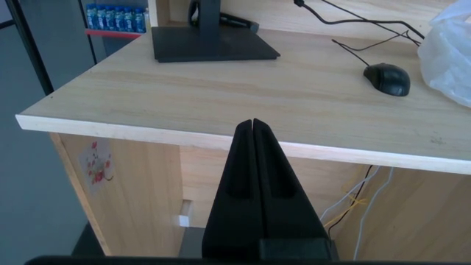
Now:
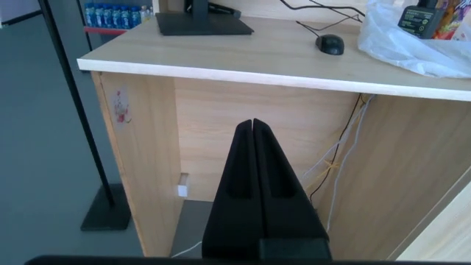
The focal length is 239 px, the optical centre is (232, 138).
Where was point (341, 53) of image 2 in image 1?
[407, 93]
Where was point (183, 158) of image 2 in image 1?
[186, 185]
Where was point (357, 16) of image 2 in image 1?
[406, 32]
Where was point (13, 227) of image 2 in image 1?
out of view
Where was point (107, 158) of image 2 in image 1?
hidden
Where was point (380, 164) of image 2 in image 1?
[426, 214]
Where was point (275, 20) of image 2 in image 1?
[303, 35]
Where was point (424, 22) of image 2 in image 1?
out of view
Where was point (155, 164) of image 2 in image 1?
[150, 208]
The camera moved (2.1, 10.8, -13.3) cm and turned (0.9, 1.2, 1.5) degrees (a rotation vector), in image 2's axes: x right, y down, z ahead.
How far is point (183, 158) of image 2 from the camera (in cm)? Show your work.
In image 1: (186, 185)
Lens distortion: small
With the camera's turn undone = (186, 185) rotated by (-0.9, -1.2, -1.5) degrees = (182, 190)
Parallax in y = 190 - 158 = 32 px
Pixels from centre = 190 - 138 = 52 px
Depth = (focal length * move down - pixels from centre * move ahead) / parallax = (239 * 10.8 - 52 * (-13.3)) / 32 = (2581.2 - (-691.6)) / 32 = 3272.8 / 32 = 102.3 cm
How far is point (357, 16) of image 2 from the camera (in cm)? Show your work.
In image 1: (406, 32)
Lens distortion: too large to triangulate
Depth by eye: about 71.1 cm
